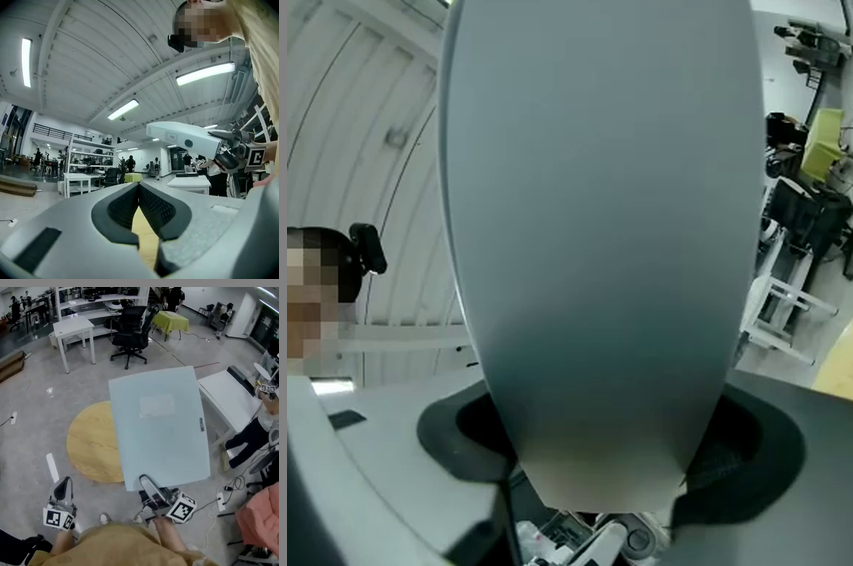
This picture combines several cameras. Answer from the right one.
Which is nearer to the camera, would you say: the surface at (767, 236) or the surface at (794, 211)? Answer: The surface at (794, 211)
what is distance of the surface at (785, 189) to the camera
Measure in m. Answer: Roughly 1.67 m
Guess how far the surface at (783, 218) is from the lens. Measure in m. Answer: Roughly 1.70 m
